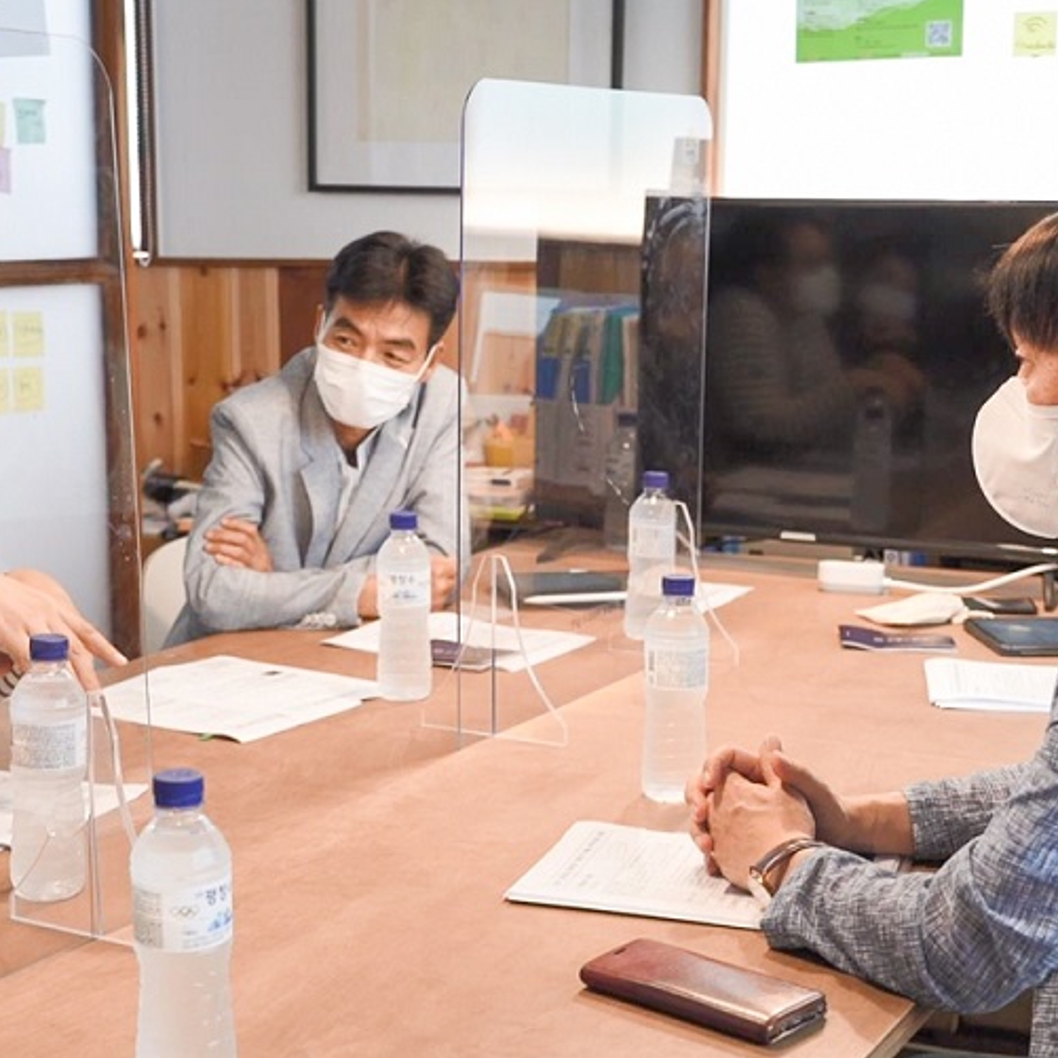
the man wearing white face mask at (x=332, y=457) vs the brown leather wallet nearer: brown leather wallet
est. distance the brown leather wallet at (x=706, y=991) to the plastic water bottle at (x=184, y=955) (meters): 0.39
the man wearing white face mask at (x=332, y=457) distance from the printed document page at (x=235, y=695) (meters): 0.62
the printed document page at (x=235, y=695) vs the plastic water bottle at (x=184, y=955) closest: plastic water bottle
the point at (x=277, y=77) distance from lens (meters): 4.60
